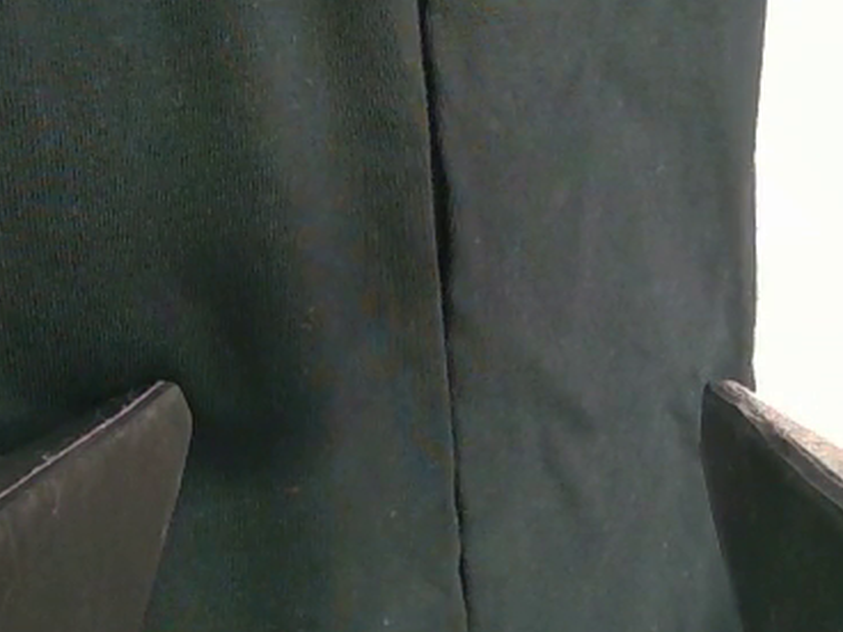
Relative to the end effector, the black cloth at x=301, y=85 falls on the left.
In the pointing direction, the distance still to close between the jaws and the black cloth is 1.4 inches.
